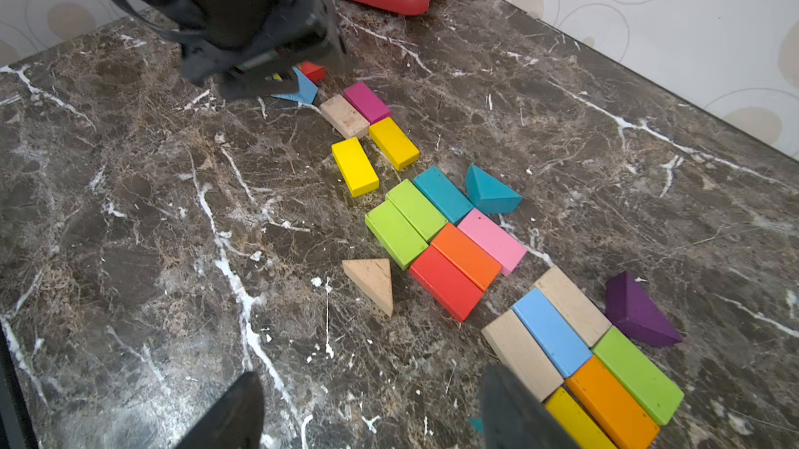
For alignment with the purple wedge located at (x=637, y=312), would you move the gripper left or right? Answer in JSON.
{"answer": "right"}
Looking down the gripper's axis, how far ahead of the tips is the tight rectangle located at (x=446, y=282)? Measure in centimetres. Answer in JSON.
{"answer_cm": 16.2}
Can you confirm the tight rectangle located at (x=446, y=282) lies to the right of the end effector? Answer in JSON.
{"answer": true}
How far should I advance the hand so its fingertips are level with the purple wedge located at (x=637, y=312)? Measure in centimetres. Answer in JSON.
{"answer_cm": 13.4}
